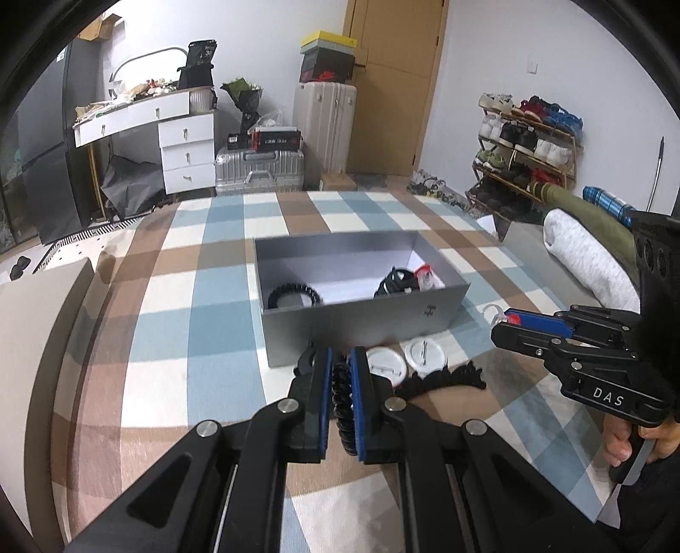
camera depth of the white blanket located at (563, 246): 12.3 inches
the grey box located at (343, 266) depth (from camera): 11.0 inches
